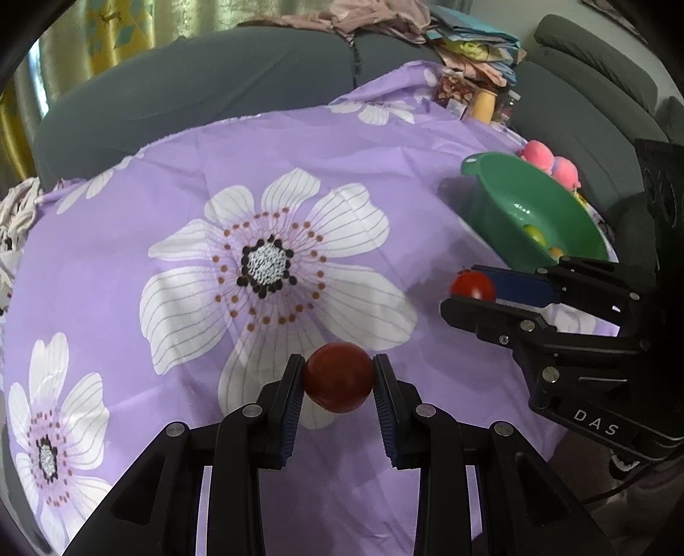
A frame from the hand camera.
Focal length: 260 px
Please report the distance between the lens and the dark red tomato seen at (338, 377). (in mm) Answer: Approximately 101 millimetres
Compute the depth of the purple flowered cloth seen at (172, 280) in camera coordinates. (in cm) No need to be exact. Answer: Approximately 18 centimetres
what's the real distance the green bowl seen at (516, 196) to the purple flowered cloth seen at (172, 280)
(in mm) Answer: Approximately 419 millimetres
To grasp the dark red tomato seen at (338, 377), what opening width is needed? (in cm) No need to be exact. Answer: Approximately 3 centimetres
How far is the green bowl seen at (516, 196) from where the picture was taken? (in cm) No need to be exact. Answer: Approximately 30 centimetres
